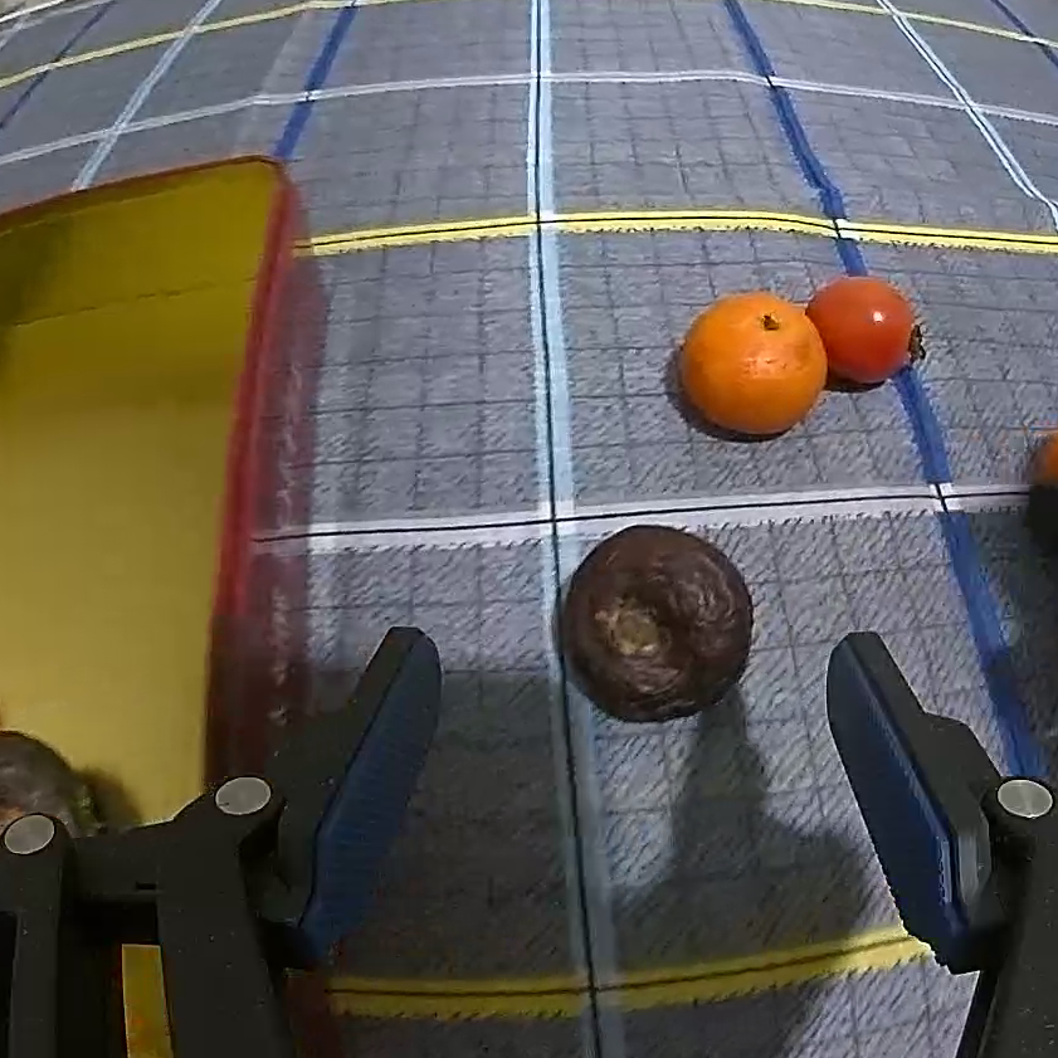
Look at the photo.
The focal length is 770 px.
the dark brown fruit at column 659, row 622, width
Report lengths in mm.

Approximately 40 mm

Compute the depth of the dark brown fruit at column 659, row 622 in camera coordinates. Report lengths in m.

Approximately 0.15 m

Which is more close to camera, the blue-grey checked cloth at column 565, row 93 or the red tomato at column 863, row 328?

The red tomato

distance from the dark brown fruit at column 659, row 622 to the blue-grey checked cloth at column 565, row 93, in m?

Approximately 0.24 m

